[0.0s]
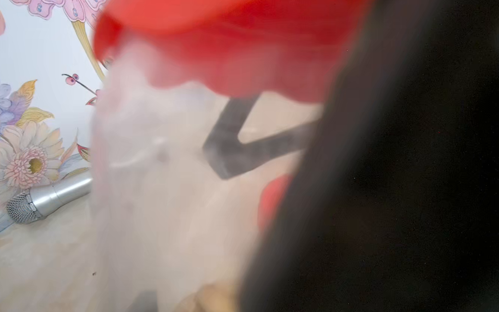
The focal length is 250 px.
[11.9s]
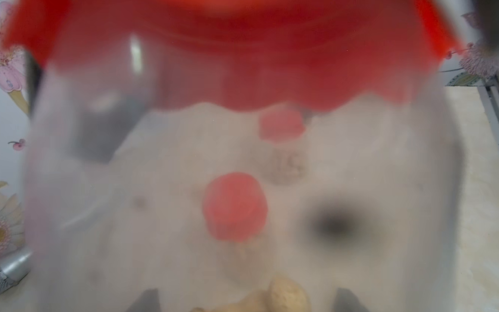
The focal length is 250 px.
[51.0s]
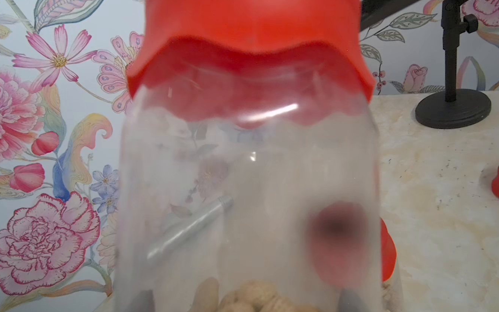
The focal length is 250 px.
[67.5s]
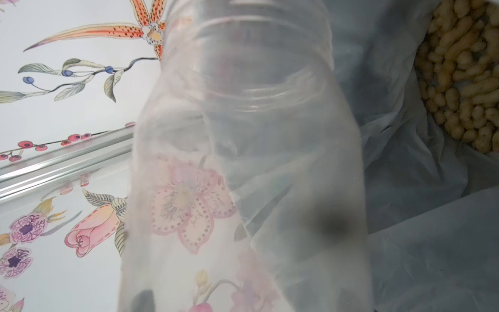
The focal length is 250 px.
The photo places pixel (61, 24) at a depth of 257 millimetres.
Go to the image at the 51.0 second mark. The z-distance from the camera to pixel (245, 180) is 65 millimetres.
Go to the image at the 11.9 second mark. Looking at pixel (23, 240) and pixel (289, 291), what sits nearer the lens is pixel (289, 291).
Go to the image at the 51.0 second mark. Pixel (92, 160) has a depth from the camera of 428 millimetres.
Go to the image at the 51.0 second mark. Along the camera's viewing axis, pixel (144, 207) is 70 millimetres out.
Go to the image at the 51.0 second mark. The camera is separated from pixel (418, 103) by 518 millimetres.
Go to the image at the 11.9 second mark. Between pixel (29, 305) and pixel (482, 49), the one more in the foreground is pixel (29, 305).
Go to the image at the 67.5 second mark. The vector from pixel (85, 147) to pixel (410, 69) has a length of 448 millimetres.
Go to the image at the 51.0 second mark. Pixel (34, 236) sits 388 millimetres from the camera.
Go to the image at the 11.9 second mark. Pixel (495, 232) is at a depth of 316 millimetres.
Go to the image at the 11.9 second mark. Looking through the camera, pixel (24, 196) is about 422 millimetres away.
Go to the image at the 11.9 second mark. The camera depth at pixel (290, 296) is 203 millimetres.
